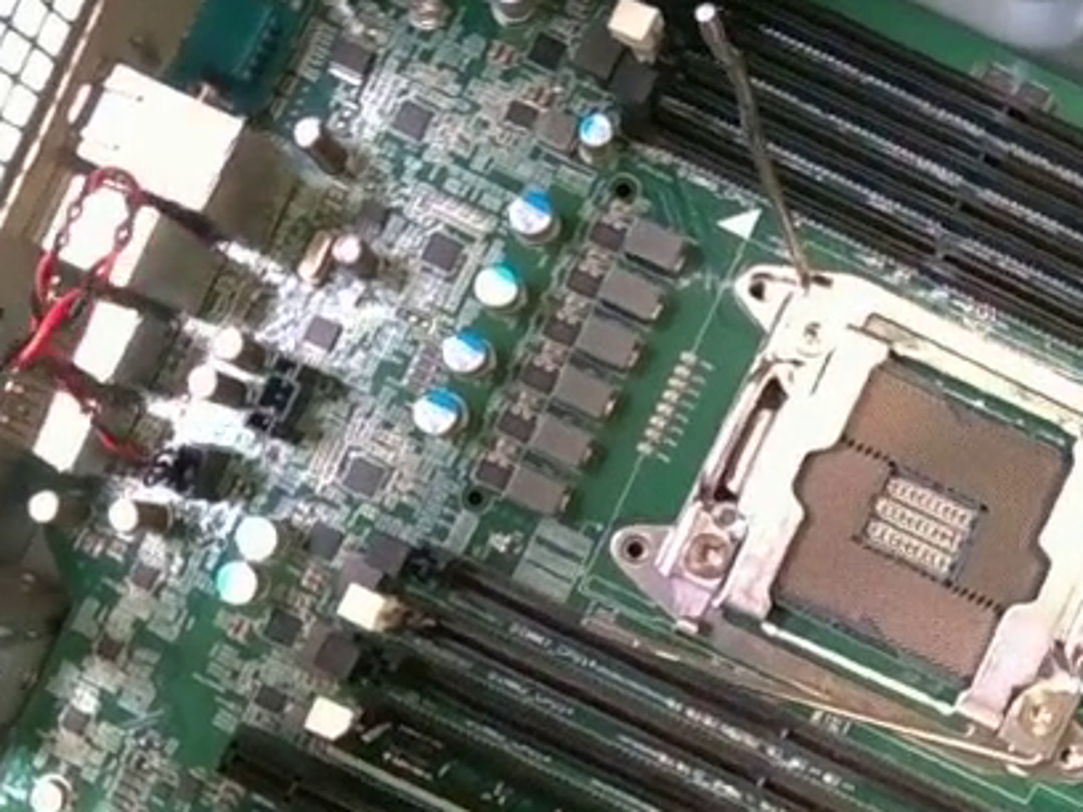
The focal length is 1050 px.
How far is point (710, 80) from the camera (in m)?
0.202
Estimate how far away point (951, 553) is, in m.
0.204
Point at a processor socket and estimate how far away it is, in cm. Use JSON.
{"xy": [935, 524], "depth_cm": 20.4}
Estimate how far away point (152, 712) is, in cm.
20.6
